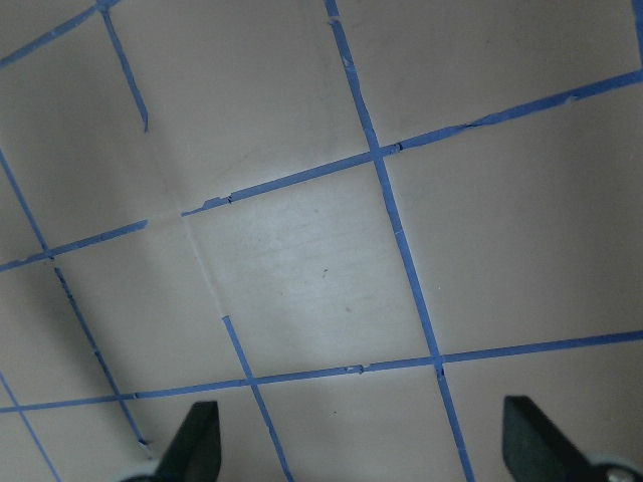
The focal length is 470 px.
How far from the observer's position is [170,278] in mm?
606

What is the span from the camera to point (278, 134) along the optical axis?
0.50m

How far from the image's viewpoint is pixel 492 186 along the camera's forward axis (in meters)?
0.45

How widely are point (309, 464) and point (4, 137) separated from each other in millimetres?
599

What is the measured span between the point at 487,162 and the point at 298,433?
425mm

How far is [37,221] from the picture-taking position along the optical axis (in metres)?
0.65

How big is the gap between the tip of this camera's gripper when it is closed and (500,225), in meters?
0.35

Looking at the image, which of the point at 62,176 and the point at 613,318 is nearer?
the point at 613,318

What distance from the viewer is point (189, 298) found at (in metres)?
0.61

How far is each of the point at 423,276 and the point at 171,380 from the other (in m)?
0.40

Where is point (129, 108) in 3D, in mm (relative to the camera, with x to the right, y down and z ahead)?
(-225, -153, 541)

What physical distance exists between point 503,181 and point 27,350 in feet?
2.46

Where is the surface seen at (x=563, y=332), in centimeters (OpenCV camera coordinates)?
(24.4, 9.4, 47.5)

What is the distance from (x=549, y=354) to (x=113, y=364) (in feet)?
1.93

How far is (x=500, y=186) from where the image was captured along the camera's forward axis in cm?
44.6

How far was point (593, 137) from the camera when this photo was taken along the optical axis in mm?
409

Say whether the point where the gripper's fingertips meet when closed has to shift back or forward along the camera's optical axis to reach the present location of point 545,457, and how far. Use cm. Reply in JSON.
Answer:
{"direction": "back", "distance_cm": 4.3}

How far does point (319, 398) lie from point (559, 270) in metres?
0.32

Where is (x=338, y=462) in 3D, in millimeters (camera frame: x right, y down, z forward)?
(19, 296, 624)

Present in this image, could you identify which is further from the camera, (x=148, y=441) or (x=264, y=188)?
(x=148, y=441)

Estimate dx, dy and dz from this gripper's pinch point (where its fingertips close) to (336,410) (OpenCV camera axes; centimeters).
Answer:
(0.4, 15.8, 43.5)

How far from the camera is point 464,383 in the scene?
52.7 cm

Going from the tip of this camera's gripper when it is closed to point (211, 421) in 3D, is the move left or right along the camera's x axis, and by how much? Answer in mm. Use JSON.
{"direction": "left", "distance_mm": 44}

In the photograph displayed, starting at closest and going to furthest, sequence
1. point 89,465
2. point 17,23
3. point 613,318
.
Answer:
1. point 613,318
2. point 17,23
3. point 89,465

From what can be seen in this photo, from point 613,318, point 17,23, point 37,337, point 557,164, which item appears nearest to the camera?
point 557,164

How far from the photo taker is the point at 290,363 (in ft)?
1.94
